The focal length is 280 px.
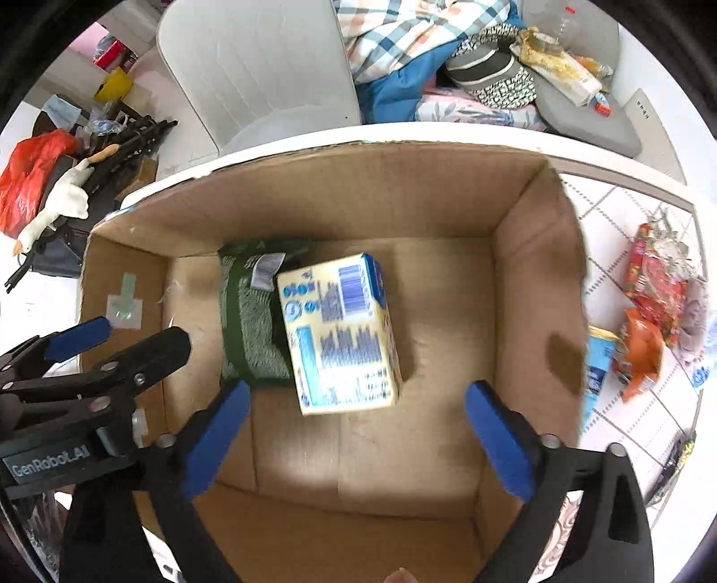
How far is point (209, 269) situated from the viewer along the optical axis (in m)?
0.228

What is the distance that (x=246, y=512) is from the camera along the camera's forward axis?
0.177m

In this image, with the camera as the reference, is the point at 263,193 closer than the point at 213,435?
No

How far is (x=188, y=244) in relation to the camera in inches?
8.07

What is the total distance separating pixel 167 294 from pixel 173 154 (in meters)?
1.525

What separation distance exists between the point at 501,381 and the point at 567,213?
0.122 metres

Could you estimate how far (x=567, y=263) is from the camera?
0.092m

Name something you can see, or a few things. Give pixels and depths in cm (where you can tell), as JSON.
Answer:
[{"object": "dark green soft pack", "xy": [249, 323], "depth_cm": 17.8}, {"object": "blue pack", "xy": [598, 359]}, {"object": "open cardboard box", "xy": [533, 278], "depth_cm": 12.4}]

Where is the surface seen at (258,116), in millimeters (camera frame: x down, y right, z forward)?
(-461, -238, 532)

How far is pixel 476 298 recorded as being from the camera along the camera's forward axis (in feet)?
0.618

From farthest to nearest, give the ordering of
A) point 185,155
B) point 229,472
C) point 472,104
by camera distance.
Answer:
point 185,155 > point 472,104 > point 229,472

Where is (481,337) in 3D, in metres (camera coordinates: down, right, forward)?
(0.024, 0.092, 0.187)

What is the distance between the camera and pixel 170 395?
232 mm

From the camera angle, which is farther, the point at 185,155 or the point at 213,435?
the point at 185,155

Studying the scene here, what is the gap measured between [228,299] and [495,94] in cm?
80.1

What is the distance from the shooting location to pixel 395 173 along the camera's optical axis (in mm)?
123

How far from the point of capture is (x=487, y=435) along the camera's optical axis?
0.086 metres

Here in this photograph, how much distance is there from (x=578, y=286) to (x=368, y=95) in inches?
27.29
